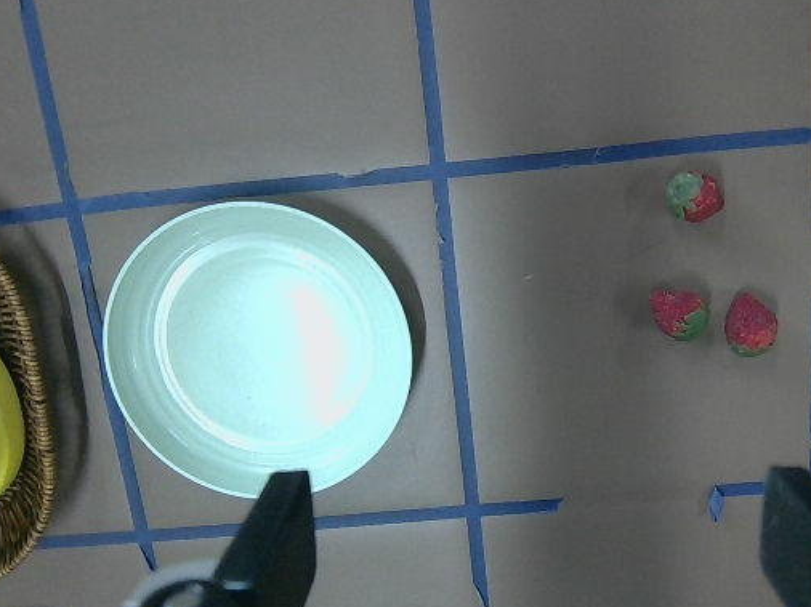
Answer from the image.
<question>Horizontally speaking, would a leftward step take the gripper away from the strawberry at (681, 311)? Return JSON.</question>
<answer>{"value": true}</answer>
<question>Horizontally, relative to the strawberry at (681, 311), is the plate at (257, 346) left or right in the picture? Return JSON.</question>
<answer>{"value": "left"}</answer>
